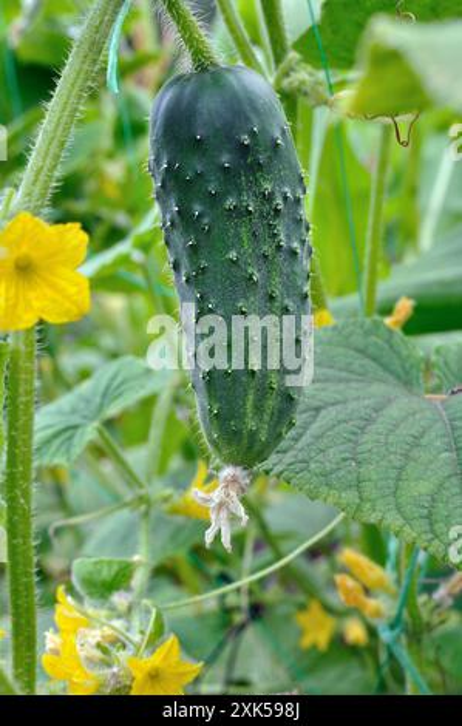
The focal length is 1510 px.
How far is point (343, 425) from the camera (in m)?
0.499
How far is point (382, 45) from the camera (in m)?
0.299
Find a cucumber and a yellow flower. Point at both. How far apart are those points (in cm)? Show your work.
Cucumber: at (234, 240), depth: about 43.7 cm
Yellow flower: at (163, 671), depth: about 48.9 cm
Offset across the image: about 13.7 cm
Depth offset = 48.9 - 43.7 = 5.2 cm
Straight-line distance = sqrt(offset across the image^2 + depth offset^2) = sqrt(13.7^2 + 5.2^2) = 14.7 cm
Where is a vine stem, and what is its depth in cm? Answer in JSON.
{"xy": [20, 508], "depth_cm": 47.4}
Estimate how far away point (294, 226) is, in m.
0.449
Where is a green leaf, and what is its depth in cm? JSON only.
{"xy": [91, 408], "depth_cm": 64.4}
